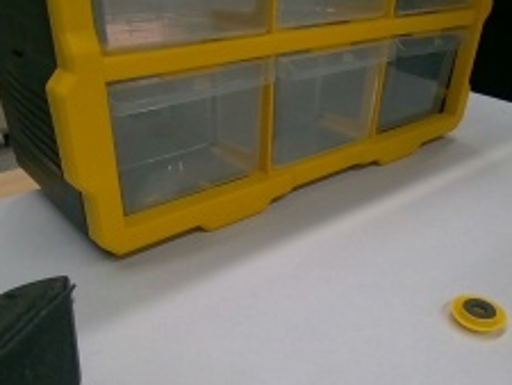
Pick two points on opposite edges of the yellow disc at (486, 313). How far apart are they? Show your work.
Physical size ≈ 2.9 cm
Edges: (451, 313), (506, 313)
Size in the image = 506 - 451 = 55 px
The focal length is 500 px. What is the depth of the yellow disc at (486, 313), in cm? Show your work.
Depth = focal length × physical size / size in the image = 500 × 2.9 / 55 = 26.4 cm
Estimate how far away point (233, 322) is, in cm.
26.6
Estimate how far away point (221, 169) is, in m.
0.344
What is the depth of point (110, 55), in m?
0.247
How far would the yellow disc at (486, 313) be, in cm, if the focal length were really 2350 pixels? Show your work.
Depth = focal length × physical size / size in the image = 2350 × 2.9 / 55 = 123.9 cm
